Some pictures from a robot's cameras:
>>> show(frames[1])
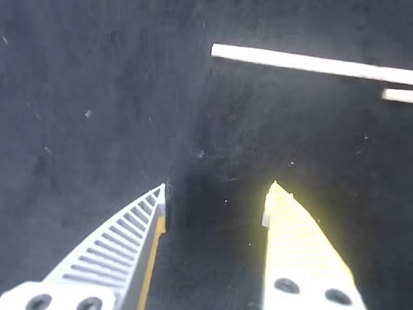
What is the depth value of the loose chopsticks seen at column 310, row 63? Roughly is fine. 0.11 m.
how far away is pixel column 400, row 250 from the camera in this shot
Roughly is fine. 0.11 m.
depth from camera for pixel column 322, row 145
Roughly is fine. 0.11 m.
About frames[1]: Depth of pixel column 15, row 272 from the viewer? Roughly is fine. 0.12 m.
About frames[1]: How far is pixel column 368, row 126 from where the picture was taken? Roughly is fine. 0.11 m.
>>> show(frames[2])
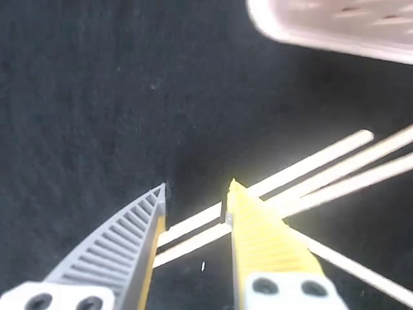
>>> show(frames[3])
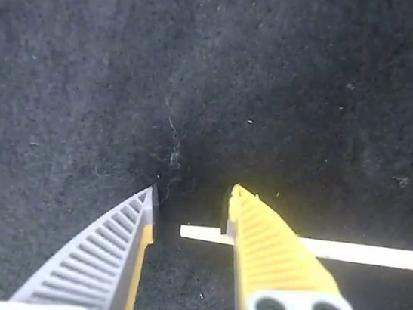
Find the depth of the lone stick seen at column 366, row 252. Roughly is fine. 0.11 m.
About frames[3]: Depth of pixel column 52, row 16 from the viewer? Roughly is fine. 0.08 m.
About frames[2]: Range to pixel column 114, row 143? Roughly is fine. 0.13 m.
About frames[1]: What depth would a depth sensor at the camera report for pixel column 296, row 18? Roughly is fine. 0.11 m.
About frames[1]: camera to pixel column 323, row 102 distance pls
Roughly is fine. 0.11 m.
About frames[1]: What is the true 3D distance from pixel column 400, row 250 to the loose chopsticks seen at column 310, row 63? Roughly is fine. 0.08 m.
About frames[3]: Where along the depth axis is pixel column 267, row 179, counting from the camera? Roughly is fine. 0.10 m.
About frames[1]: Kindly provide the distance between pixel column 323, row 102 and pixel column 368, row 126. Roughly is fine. 0.02 m.
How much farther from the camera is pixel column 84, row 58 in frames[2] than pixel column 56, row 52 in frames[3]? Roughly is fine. 0.04 m.
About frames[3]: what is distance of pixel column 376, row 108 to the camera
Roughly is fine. 0.10 m.
